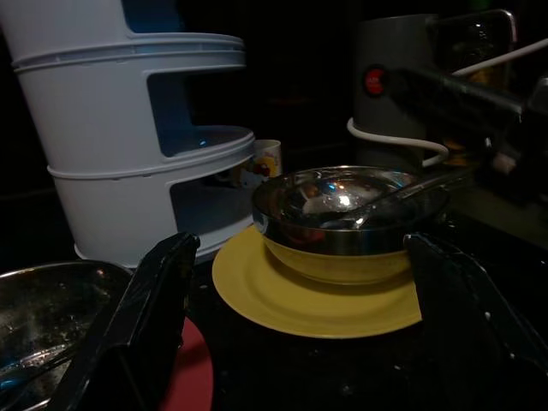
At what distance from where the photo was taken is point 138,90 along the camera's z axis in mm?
302

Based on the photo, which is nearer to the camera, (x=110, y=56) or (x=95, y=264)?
(x=95, y=264)

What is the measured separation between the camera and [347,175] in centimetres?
36.4

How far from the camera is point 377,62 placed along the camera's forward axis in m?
0.494

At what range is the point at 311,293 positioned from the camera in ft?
0.974

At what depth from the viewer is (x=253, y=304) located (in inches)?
10.84

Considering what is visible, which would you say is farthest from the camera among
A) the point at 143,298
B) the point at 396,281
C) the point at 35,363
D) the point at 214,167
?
the point at 214,167

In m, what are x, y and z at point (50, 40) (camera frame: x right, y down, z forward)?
(-0.187, -0.133, 0.289)

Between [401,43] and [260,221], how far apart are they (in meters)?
0.349

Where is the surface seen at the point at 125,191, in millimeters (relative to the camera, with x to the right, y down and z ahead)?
(-142, -9, 326)

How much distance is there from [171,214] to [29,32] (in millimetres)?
192

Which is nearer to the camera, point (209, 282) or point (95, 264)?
point (95, 264)

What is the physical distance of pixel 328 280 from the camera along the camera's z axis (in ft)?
0.905

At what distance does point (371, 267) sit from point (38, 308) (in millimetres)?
236

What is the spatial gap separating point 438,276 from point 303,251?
180mm

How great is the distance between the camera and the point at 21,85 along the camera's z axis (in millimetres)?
321

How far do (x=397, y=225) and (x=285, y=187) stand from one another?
0.137 m

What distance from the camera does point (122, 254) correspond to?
13.67 inches

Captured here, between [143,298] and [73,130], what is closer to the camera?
[143,298]

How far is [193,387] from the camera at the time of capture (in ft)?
0.669

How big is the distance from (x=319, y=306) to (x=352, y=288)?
0.034m

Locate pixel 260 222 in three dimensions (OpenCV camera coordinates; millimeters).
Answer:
(-14, 17, 289)

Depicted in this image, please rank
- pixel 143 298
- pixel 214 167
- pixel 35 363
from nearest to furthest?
pixel 143 298 < pixel 35 363 < pixel 214 167
